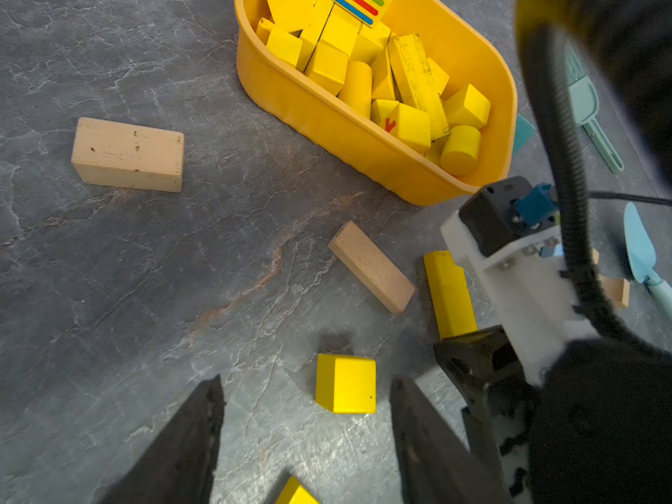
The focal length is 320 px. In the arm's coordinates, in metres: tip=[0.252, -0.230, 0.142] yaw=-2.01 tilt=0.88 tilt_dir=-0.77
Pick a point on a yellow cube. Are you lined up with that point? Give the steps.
Yellow cube: at (345, 381)
Going straight down, the gripper lands at: (228, 368)
Offset right in the picture ≈ 0.067 m
Offset up in the picture ≈ -0.007 m
Picture right, in the arm's axes = (cos(yaw), sin(yaw)) = (cos(-2.01), sin(-2.01)) = (-0.425, -0.905)
Picture up, in the arm's axes = (-sin(yaw), cos(yaw)) = (0.905, -0.425)
Move = offset right × picture right + offset up × picture up = 0.067 × (-0.425, -0.905) + (-0.007) × (0.905, -0.425) = (-0.035, -0.058) m
Goal = tip + move = (0.252, -0.230) + (-0.035, -0.058) = (0.217, -0.288) m
Length of the move = √((-0.035)² + (-0.058)²) = 0.068 m
Lined up (within 0.02 m)? 0.068 ≥ 0.02, so no
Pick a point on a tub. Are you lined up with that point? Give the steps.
Tub: at (336, 127)
Going straight down, the gripper lands at: (228, 368)
Offset right in the picture ≈ 0.058 m
Offset up in the picture ≈ 0.154 m
Picture right, in the arm's axes = (cos(yaw), sin(yaw)) = (cos(-2.01), sin(-2.01)) = (-0.425, -0.905)
Picture up, in the arm's axes = (-sin(yaw), cos(yaw)) = (0.905, -0.425)
Move = offset right × picture right + offset up × picture up = 0.058 × (-0.425, -0.905) + 0.154 × (0.905, -0.425) = (0.115, -0.118) m
Goal = tip + move = (0.252, -0.230) + (0.115, -0.118) = (0.367, -0.348) m
Length of the move = √(0.115² + (-0.118)²) = 0.165 m
Lined up (within 0.02 m)? 0.165 ≥ 0.02, so no
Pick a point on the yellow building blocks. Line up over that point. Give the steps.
Yellow building blocks: at (358, 53)
Going straight down, the gripper lands at: (228, 368)
Offset right in the picture ≈ 0.095 m
Offset up in the picture ≈ 0.252 m
Picture right, in the arm's axes = (cos(yaw), sin(yaw)) = (cos(-2.01), sin(-2.01)) = (-0.425, -0.905)
Picture up, in the arm's axes = (-sin(yaw), cos(yaw)) = (0.905, -0.425)
Move = offset right × picture right + offset up × picture up = 0.095 × (-0.425, -0.905) + 0.252 × (0.905, -0.425) = (0.188, -0.193) m
Goal = tip + move = (0.252, -0.230) + (0.188, -0.193) = (0.440, -0.423) m
Length of the move = √(0.188² + (-0.193)²) = 0.269 m
Lined up to begin with (within 0.02 m)? 0.269 ≥ 0.02, so no
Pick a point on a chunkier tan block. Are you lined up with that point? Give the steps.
Chunkier tan block: at (127, 157)
Going straight down, the gripper lands at: (228, 368)
Offset right in the picture ≈ -0.076 m
Offset up in the picture ≈ 0.114 m
Picture right, in the arm's axes = (cos(yaw), sin(yaw)) = (cos(-2.01), sin(-2.01)) = (-0.425, -0.905)
Picture up, in the arm's axes = (-sin(yaw), cos(yaw)) = (0.905, -0.425)
Move = offset right × picture right + offset up × picture up = -0.076 × (-0.425, -0.905) + 0.114 × (0.905, -0.425) = (0.135, 0.020) m
Goal = tip + move = (0.252, -0.230) + (0.135, 0.020) = (0.387, -0.210) m
Length of the move = √(0.135² + 0.020²) = 0.136 m
Lined up (within 0.02 m)? 0.136 ≥ 0.02, so no
